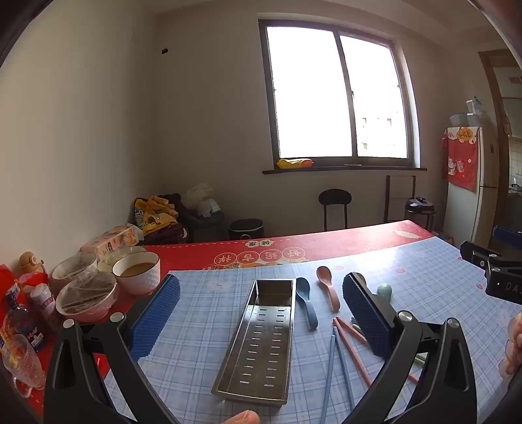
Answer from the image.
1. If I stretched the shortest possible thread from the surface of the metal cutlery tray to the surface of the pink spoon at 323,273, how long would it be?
6.9 centimeters
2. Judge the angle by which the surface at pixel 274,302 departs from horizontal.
1°
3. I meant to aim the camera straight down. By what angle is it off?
75°
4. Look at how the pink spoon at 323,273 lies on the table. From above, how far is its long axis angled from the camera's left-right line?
84°
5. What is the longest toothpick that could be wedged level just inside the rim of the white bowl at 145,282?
14.1 centimeters
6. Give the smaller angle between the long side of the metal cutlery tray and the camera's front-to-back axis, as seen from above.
10°
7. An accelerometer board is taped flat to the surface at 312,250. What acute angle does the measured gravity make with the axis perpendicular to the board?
0°
